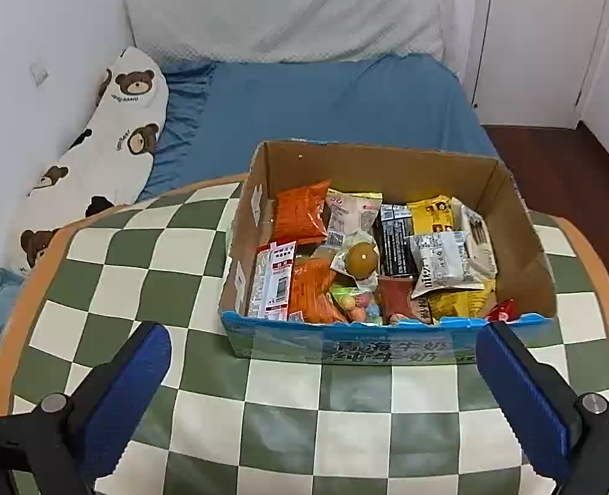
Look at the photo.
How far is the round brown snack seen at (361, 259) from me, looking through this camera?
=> Along the camera's viewing axis, the round brown snack seen at (361, 259) is 44.3 cm out.
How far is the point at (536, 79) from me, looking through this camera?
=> Along the camera's viewing axis, the point at (536, 79) is 166.9 cm out.
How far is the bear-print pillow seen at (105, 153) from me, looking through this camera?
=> Along the camera's viewing axis, the bear-print pillow seen at (105, 153) is 113.5 cm out.
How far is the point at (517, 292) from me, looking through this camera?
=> Along the camera's viewing axis, the point at (517, 292) is 40.6 cm out.
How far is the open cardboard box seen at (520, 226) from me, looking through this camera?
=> Along the camera's viewing axis, the open cardboard box seen at (520, 226) is 41.9 cm out.
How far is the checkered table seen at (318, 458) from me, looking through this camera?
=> Along the camera's viewing axis, the checkered table seen at (318, 458) is 35.8 cm out.
